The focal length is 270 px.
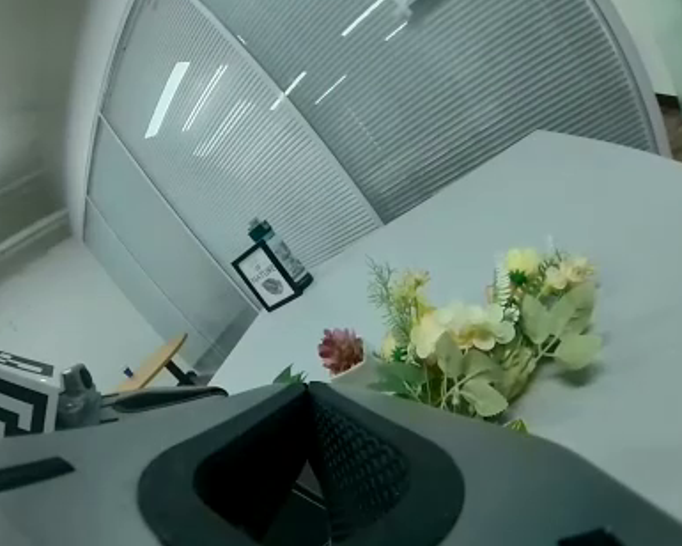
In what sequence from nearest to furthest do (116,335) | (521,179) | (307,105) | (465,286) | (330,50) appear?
(465,286)
(521,179)
(330,50)
(307,105)
(116,335)

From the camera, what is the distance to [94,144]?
144.7cm

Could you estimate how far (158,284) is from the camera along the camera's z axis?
221.6cm

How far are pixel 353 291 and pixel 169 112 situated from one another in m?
1.387

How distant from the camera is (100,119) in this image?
50.45 inches

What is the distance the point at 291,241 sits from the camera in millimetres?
1323

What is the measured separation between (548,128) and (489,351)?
909 millimetres

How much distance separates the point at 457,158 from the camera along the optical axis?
0.860m

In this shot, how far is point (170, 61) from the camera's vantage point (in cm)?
92.4

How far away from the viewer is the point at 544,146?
479 millimetres

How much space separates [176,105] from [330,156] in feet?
2.945

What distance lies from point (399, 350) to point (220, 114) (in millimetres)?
1259

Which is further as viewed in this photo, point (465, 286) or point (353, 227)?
point (353, 227)

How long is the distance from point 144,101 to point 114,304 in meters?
2.799

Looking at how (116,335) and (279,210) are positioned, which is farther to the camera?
(116,335)

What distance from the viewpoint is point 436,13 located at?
1.965 ft

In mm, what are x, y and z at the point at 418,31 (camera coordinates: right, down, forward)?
(268, -751, 649)

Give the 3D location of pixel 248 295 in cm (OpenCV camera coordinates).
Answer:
(-61.5, 15.5, 173.2)

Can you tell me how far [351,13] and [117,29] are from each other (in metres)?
1.343

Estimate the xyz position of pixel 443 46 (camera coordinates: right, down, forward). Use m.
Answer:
(0.342, -0.695, 0.659)

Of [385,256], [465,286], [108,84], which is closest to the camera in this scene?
[465,286]

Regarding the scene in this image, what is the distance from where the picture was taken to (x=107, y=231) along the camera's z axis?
6.903 feet
